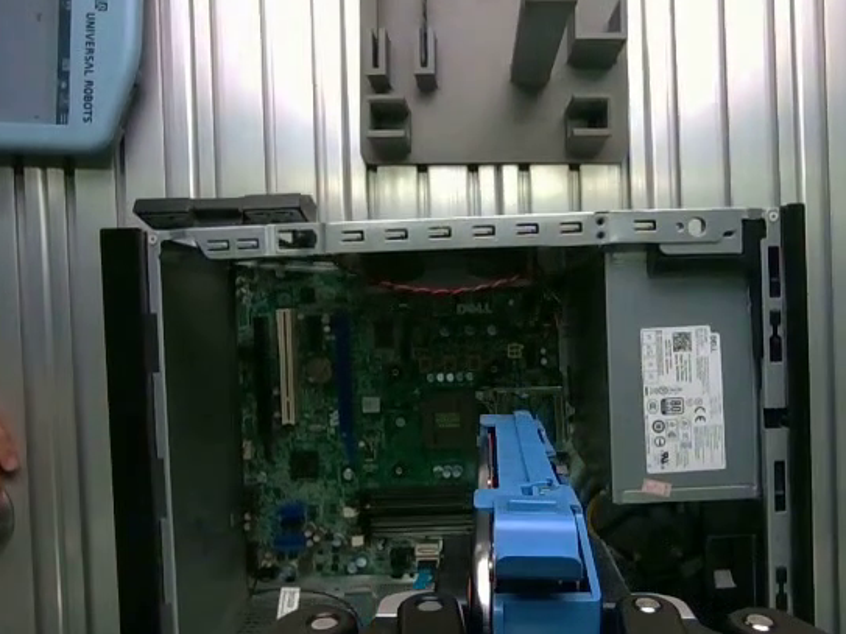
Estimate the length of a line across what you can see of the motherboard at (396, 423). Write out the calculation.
Actual size ≈ 24.2 cm
Endpoints: (242, 429), (565, 417)
Size in the image = √((565 − 242)² + (429 − 417)²) = 323 px
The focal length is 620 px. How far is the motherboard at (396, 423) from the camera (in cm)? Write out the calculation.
Depth = focal length × actual size ÷ size in the image = 620 × 24.2 ÷ 323 = 46.5 cm
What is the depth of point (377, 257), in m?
0.327
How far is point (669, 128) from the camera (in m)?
0.486
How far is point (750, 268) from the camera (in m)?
0.321
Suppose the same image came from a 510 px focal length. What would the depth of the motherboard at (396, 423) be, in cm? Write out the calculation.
Depth = focal length × actual size ÷ size in the image = 510 × 24.2 ÷ 323 = 38.2 cm
